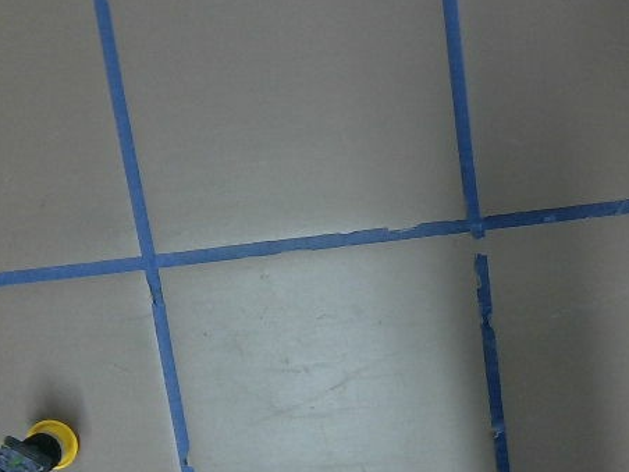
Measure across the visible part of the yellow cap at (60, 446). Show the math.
Physical size ≈ 3.9 cm
Edge pixels: (41, 421), (72, 461)
Size in the image = √((72 − 41)² + (461 − 421)²) = 51 px
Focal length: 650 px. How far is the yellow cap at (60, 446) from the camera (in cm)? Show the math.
Depth = focal length × physical size ÷ size in the image = 650 × 3.9 ÷ 51 = 49.7 cm
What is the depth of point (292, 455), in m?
0.496
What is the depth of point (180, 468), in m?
0.499
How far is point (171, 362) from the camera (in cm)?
48.6
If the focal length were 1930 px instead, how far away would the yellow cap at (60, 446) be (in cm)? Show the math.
Depth = focal length × physical size ÷ size in the image = 1930 × 3.9 ÷ 51 = 147.6 cm
